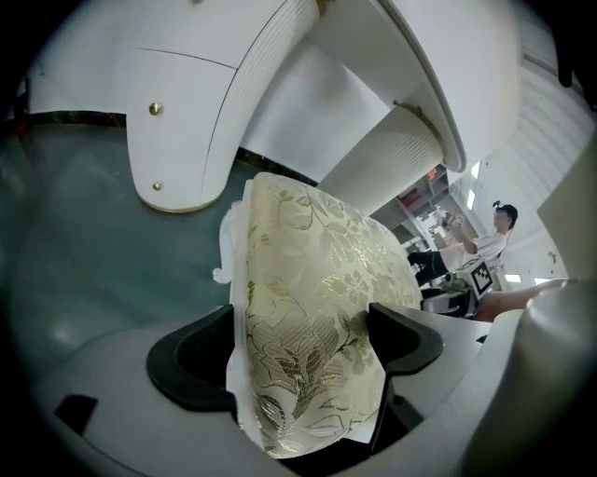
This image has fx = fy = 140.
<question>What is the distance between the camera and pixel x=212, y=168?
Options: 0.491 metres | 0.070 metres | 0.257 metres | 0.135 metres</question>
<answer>0.257 metres</answer>
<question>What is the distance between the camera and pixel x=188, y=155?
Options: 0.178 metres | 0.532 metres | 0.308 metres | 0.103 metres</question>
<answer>0.178 metres</answer>
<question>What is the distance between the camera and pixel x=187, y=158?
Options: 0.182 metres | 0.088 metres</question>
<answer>0.182 metres</answer>
